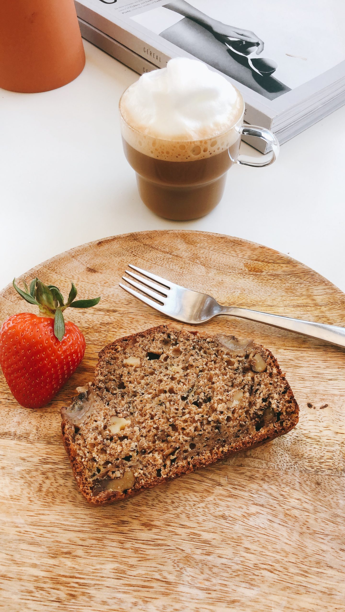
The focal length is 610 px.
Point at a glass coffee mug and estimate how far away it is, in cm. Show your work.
Position in the image: (189, 167)
Edges: (136, 178), (278, 149)
Size in pixels = √((278 - 136)² + (178 - 149)²) = 145 px
Actual size ≈ 8.5 cm
Depth = focal length × actual size / size in pixels = 610 × 8.5 / 145 = 35.8 cm
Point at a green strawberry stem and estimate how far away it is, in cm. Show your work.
Position in the image: (53, 302)
Edges: (13, 285), (95, 305)
Size in pixels = √((95 - 13)² + (305 - 285)²) = 84 px
Actual size ≈ 4.2 cm
Depth = focal length × actual size / size in pixels = 610 × 4.2 / 84 = 30.5 cm
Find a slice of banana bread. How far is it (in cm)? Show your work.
Position in the image: (172, 409)
Edges: (65, 446), (280, 371)
Size in pixels = √((280 - 65)² + (446 - 371)²) = 228 px
Actual size ≈ 11.4 cm
Depth = focal length × actual size / size in pixels = 610 × 11.4 / 228 = 30.5 cm
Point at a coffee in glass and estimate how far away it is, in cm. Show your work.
Position in the image: (181, 136)
Edges: (179, 220), (183, 58)
Size in pixels = √((183 - 179)² + (220 - 58)²) = 162 px
Actual size ≈ 9.1 cm
Depth = focal length × actual size / size in pixels = 610 × 9.1 / 162 = 34.3 cm
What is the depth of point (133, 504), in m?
0.292
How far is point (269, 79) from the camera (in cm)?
44.7
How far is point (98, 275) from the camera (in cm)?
36.0
